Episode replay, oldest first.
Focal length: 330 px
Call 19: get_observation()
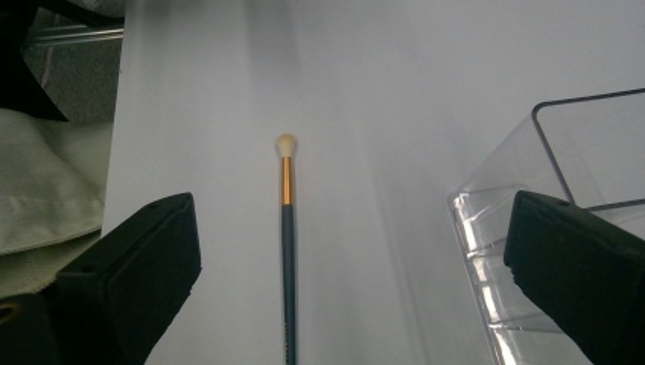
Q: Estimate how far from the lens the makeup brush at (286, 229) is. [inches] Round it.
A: 8in
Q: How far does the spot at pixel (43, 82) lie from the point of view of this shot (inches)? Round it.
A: 42in
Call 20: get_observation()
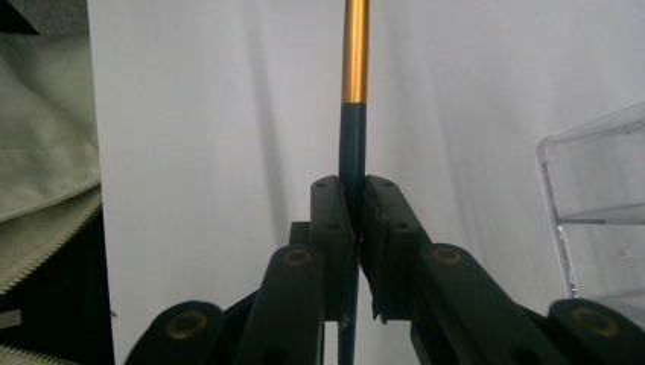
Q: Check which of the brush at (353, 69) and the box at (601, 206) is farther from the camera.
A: the box
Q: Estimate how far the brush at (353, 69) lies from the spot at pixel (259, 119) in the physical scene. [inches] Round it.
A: 4in
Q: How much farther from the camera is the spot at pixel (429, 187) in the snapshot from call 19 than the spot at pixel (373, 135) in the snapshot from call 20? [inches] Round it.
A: 2in
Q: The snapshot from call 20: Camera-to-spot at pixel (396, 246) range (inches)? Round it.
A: 3in
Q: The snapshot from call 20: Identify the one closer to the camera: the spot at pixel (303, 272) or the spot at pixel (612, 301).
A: the spot at pixel (303, 272)
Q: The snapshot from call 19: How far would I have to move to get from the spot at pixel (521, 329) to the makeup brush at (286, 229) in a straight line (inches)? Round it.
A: 5in
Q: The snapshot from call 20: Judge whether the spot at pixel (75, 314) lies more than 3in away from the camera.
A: yes
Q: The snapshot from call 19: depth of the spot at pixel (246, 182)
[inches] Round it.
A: 9in
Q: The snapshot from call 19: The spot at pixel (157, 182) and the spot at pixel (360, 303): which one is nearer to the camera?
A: the spot at pixel (360, 303)
